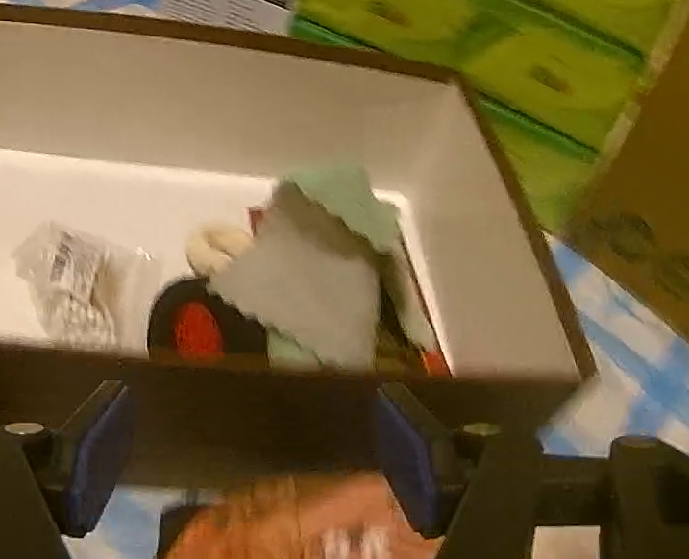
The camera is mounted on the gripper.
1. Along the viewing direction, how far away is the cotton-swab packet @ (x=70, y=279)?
36.6 cm
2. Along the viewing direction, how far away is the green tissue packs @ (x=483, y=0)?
48.5 cm
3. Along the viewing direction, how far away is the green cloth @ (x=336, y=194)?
39.4 cm
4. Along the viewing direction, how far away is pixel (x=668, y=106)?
46.5 cm
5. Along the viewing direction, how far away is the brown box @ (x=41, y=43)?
39.9 cm
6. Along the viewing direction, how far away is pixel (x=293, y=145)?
49.5 cm
